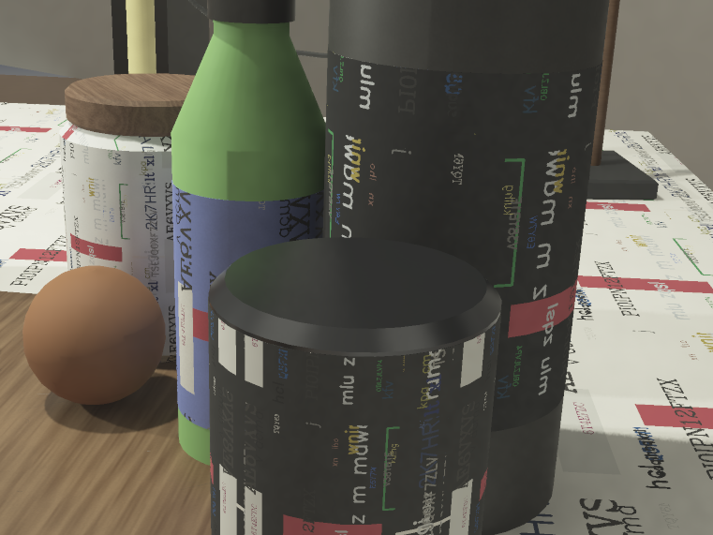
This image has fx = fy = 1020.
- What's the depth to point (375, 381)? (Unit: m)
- 0.23 meters.
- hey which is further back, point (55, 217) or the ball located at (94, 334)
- Point (55, 217).
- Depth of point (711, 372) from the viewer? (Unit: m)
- 0.48 meters.
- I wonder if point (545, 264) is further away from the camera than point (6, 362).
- Nope.
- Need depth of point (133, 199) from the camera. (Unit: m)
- 0.43 meters.
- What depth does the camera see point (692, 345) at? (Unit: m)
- 0.51 meters.
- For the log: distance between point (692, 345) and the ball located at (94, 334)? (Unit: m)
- 0.29 meters.
